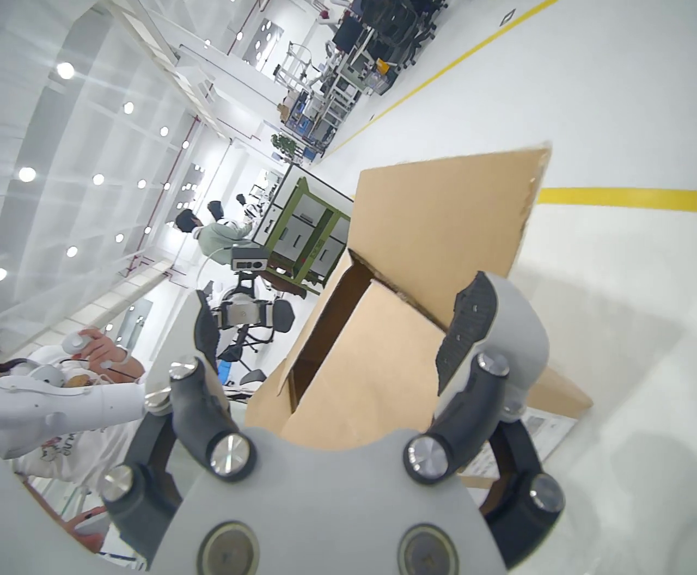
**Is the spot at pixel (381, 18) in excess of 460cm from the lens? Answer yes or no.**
No.

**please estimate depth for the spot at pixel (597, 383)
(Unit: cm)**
Roughly 20.9cm from the viewpoint.

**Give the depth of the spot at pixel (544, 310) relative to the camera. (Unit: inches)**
10.8in from the camera.

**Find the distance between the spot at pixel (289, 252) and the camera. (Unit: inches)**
Close to 79.7in.

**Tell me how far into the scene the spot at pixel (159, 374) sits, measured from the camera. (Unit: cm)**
The camera is 8.1cm from the spot at pixel (159, 374).

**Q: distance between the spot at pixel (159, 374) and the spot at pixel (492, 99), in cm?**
I get 201.7cm.

